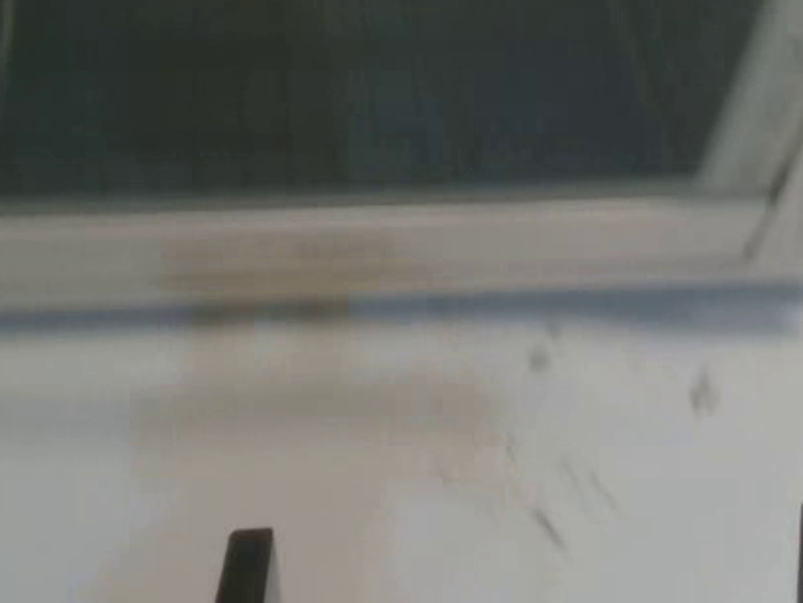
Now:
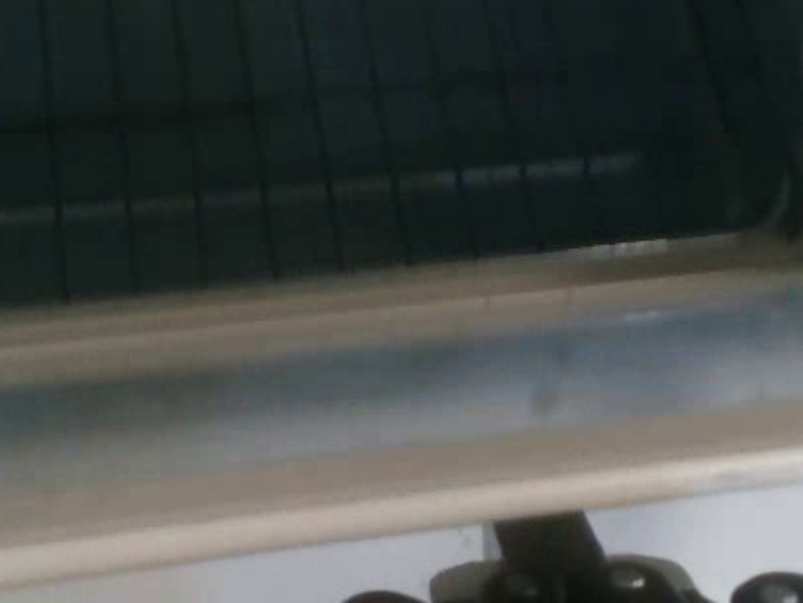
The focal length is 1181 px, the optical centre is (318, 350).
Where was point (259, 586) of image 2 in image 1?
[319, 459]
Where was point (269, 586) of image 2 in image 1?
[327, 460]
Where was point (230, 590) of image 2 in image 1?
[298, 460]
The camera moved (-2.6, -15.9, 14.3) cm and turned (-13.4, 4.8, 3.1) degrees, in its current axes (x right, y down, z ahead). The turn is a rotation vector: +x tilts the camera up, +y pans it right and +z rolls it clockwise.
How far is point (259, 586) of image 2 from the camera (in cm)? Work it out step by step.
In image 1: (319, 459)
Lens distortion: small
With the camera's turn undone = (319, 459) rotated by (13.4, -4.8, -3.1) degrees = (218, 184)
Disparity in y = 184 - 586 = -402 px
Pixels from centre = 184 - 350 = -166 px
Depth = (focal length * move down - pixels from centre * move ahead) / disparity = (1181 * (-15.9) - (-166) * 14.3) / (-402) = (-18777.9 - (-2373.8)) / (-402) = -16404.1 / (-402) = 40.8 cm
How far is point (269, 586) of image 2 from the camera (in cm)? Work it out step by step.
In image 1: (327, 460)
Lens distortion: small
With the camera's turn undone = (327, 460) rotated by (13.4, -4.8, -3.1) degrees = (226, 184)
Disparity in y = 184 - 586 = -402 px
Pixels from centre = 184 - 350 = -166 px
Depth = (focal length * move down - pixels from centre * move ahead) / disparity = (1181 * (-15.9) - (-166) * 14.3) / (-402) = (-18777.9 - (-2373.8)) / (-402) = -16404.1 / (-402) = 40.8 cm
